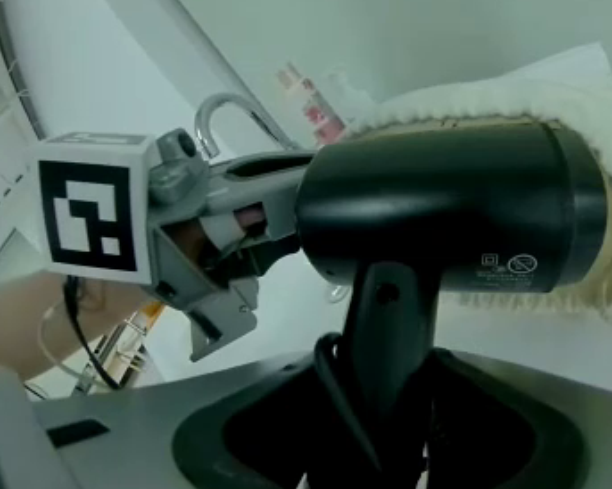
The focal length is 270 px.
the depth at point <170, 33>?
around 0.603 m
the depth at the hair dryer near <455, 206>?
around 0.087 m
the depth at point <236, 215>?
around 0.151 m
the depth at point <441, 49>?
around 0.374 m
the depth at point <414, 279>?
around 0.098 m
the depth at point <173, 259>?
around 0.151 m
